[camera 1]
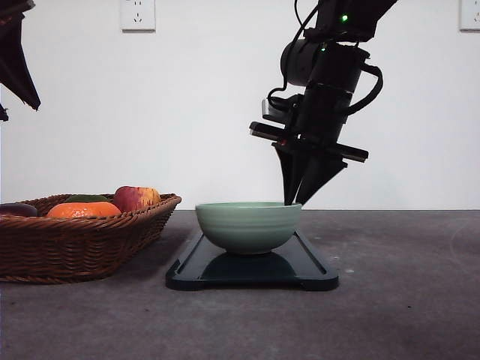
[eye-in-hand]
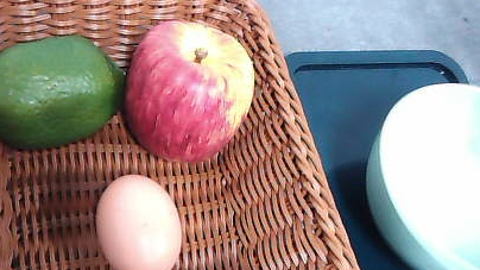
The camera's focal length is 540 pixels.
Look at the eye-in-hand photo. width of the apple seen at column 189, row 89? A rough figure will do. 7 centimetres
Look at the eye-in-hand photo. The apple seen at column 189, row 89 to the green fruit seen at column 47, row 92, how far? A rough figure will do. 7 centimetres
